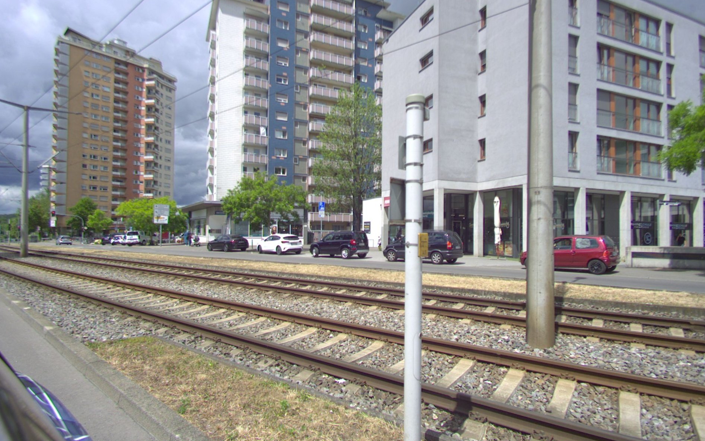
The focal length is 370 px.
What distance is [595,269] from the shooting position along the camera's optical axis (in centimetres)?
1385

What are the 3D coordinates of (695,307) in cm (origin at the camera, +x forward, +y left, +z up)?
(718, -651, -160)

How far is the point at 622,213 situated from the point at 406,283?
2014 cm

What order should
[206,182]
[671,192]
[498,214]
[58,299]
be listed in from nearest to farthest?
[58,299]
[498,214]
[671,192]
[206,182]

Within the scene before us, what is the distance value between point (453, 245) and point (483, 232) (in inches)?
288

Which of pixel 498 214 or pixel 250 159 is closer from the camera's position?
pixel 498 214

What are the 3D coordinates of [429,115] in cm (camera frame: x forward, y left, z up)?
(229, -48, 63)

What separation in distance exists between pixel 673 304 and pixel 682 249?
27.0 metres

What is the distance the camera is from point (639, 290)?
9.28 m

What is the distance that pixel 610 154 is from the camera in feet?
76.7

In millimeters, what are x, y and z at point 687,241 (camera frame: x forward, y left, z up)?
(27459, -24343, -1508)

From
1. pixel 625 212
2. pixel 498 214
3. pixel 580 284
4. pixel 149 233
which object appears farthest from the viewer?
pixel 149 233

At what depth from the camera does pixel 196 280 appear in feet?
40.6

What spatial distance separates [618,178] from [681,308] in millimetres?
19761

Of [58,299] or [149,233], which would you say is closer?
[58,299]

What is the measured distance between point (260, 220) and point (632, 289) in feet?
78.2

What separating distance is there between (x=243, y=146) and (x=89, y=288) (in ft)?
152

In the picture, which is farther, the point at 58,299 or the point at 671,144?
the point at 671,144

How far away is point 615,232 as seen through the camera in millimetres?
26949

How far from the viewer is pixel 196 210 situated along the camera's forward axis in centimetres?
4808

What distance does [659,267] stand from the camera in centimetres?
1576

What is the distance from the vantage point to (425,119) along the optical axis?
2.30 metres

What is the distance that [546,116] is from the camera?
5.22m
